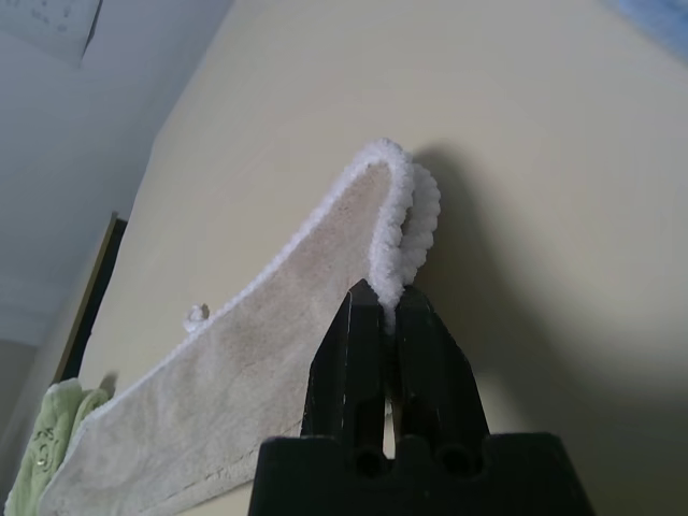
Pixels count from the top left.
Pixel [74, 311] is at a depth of 51.6 inches.
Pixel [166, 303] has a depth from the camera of 19.4 inches.
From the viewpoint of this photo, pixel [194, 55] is 41.3 inches away.
